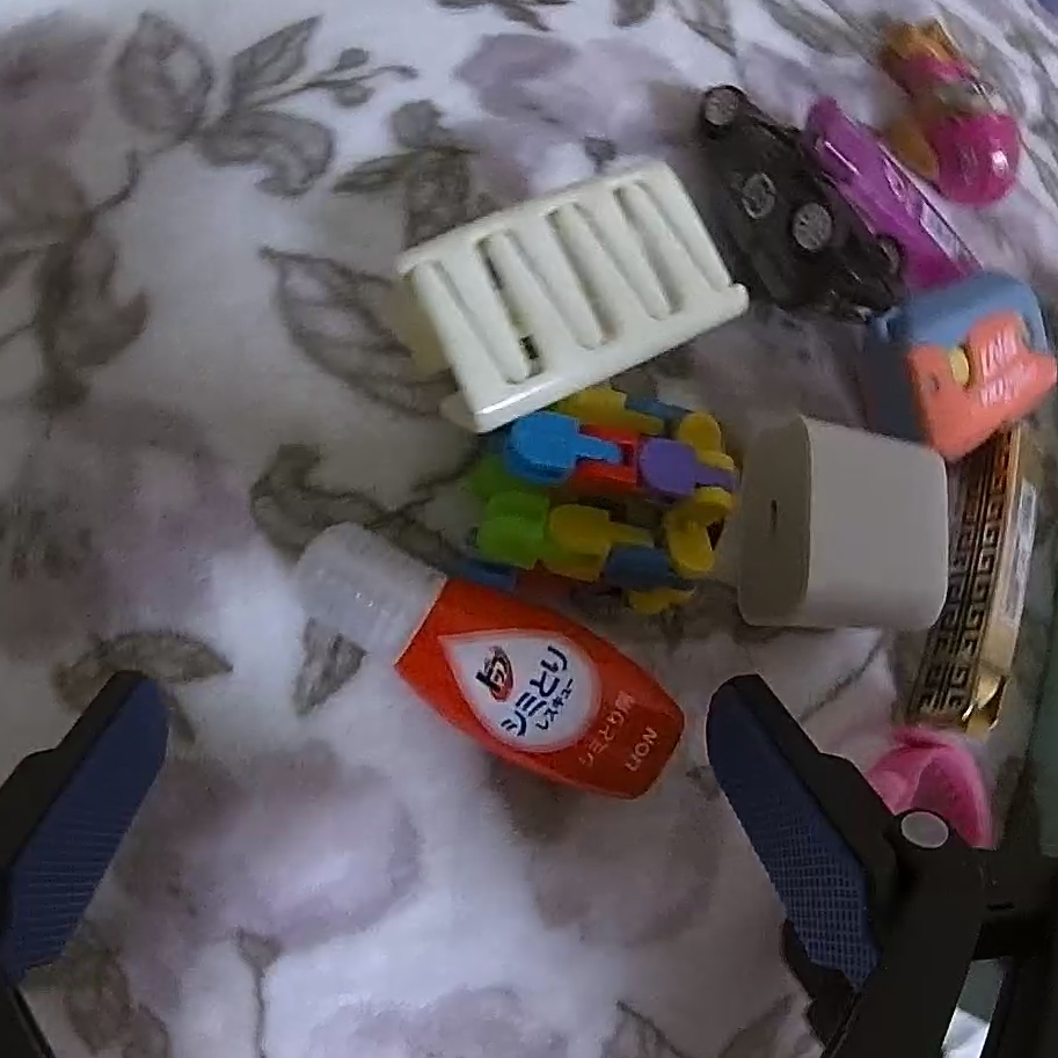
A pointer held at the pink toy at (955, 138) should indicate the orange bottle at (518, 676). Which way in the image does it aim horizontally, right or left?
Left
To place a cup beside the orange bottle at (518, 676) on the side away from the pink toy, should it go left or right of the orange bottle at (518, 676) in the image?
Left
